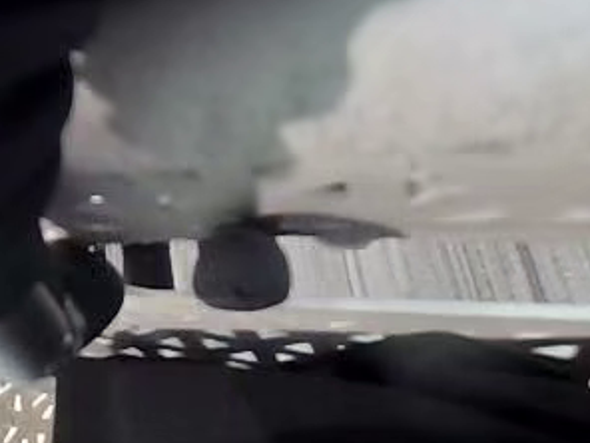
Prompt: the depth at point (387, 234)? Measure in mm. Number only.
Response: 92

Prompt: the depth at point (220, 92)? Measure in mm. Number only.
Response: 69

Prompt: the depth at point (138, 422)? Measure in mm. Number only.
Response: 154

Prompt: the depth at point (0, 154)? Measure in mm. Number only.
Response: 53

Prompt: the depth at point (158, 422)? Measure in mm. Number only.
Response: 152

